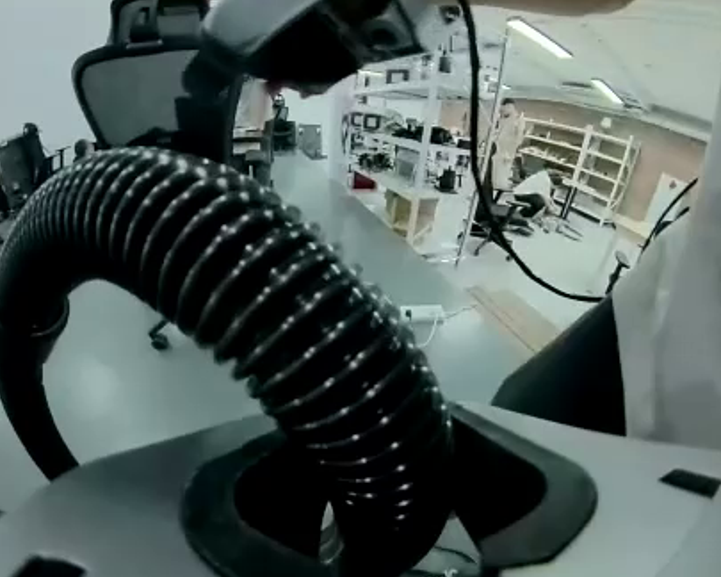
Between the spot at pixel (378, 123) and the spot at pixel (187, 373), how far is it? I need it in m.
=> 2.33 m
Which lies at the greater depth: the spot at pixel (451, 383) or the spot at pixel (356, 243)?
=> the spot at pixel (356, 243)
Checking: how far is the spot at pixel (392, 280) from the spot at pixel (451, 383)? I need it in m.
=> 0.74 m
